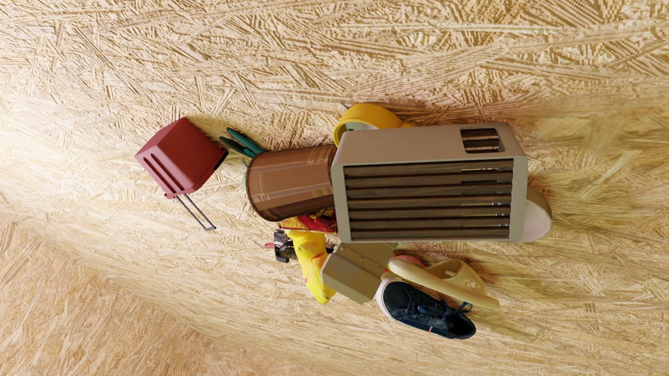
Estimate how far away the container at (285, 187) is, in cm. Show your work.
Edge pixels: (245, 184), (331, 184)
True size across the line of sight ≈ 15.1 cm
Size in the image = 331 − 245 = 86 px
Focal length ≈ 480 px
Depth = focal length × true size / size in the image = 480 × 15.1 / 86 = 84.3 cm
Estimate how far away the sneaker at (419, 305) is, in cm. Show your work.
Edge pixels: (376, 293), (475, 327)
True size across the line of sight ≈ 26.7 cm
Size in the image = √((475 − 376)² + (327 − 293)²) = 105 px
Depth = focal length × true size / size in the image = 480 × 26.7 / 105 = 122.1 cm
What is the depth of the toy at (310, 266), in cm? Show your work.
Edge pixels: (297, 230), (325, 303)
True size across the line of sight ≈ 17.8 cm
Size in the image = √((325 − 297)² + (303 − 230)²) = 78 px
Depth = focal length × true size / size in the image = 480 × 17.8 / 78 = 109.5 cm
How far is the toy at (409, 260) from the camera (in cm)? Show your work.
Edge pixels: (384, 271), (425, 265)
True size across the line of sight ≈ 9.6 cm
Size in the image = √((425 − 384)² + (271 − 265)²) = 41 px
Depth = focal length × true size / size in the image = 480 × 9.6 / 41 = 112.4 cm
